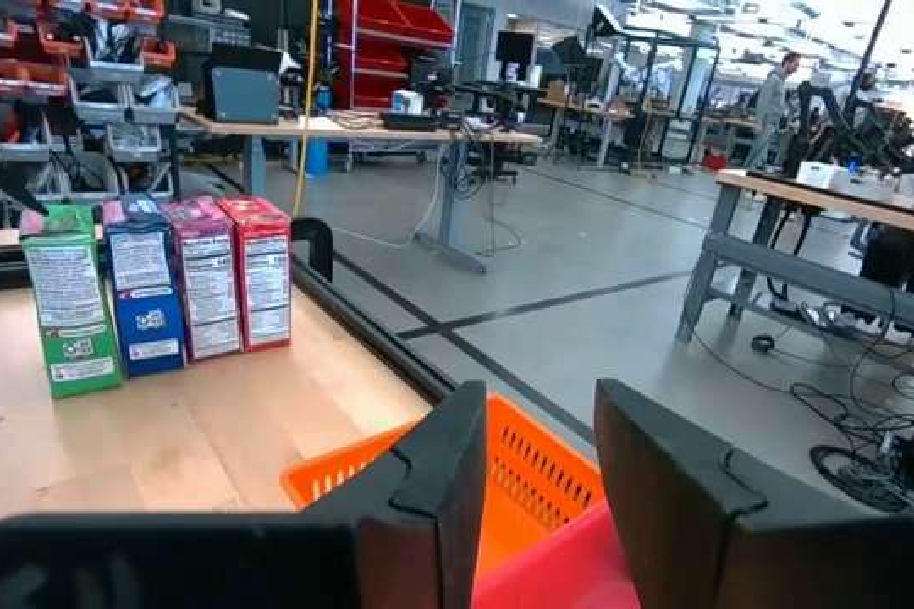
I want to touch the orange tray near [544, 482]. How should I move, in my own frame?
2.6 cm to the right; 16.4 cm down; 18.3 cm forward
What's the depth of the green carton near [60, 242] in this frame?
~34.7 cm
Which way is the green carton from the fingertips, left or right, and how far?
28.3 cm to the left
